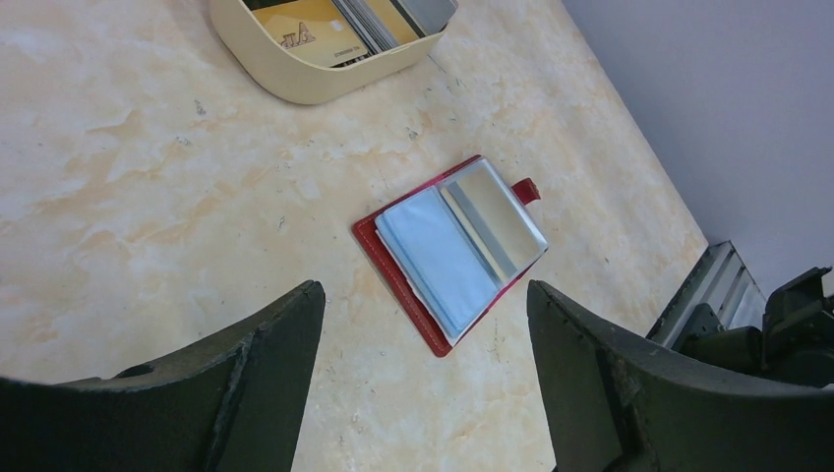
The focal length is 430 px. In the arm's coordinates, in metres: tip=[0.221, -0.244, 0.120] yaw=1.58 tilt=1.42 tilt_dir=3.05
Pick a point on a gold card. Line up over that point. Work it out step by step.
Gold card: pixel (305, 24)
Going straight down, the gripper lands at: (314, 357)
Error right in the image ≈ -0.047 m
Error up in the image ≈ 0.217 m
Image right, in the arm's axes = (cos(yaw), sin(yaw)) = (cos(1.58), sin(1.58)) = (-0.009, 1.000)
Image up, in the arm's axes = (-sin(yaw), cos(yaw)) = (-1.000, -0.009)
Move = error right · image right + error up · image up = -0.047 · (-0.009, 1.000) + 0.217 · (-1.000, -0.009) = (-0.217, -0.049) m
New position = tip + move = (0.221, -0.244) + (-0.217, -0.049) = (0.004, -0.293) m
Length of the move = √((-0.217)² + (-0.049)²) = 0.222 m
Lined up to begin with (within 0.02 m)? 0.222 ≥ 0.02, so no
